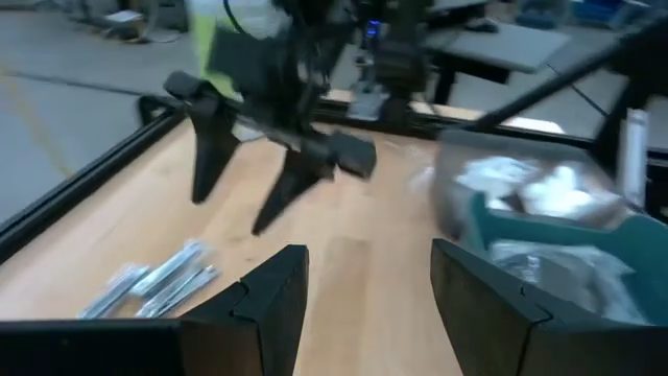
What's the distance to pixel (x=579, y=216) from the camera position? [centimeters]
37.6
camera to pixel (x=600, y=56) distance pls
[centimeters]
48.5
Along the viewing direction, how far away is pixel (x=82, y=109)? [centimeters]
240.0
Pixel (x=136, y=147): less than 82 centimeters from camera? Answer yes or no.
yes
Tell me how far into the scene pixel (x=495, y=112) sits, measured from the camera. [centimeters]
56.5
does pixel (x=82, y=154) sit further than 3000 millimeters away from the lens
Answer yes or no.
no
